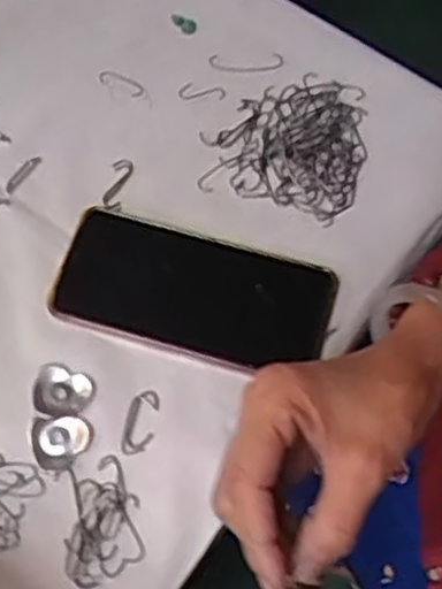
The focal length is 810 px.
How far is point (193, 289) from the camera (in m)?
0.507
